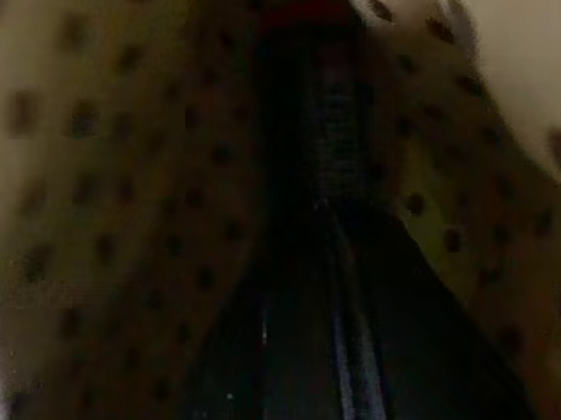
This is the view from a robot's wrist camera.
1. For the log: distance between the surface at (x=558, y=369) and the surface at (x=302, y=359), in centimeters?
About 2.6 cm
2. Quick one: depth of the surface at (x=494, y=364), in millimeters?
About 67 mm
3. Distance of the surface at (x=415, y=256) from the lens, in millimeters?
About 77 mm
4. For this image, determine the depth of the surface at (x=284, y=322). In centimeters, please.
About 6.7 cm
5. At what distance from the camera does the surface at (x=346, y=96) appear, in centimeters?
About 9.5 cm
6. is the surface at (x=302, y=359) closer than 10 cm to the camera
Yep
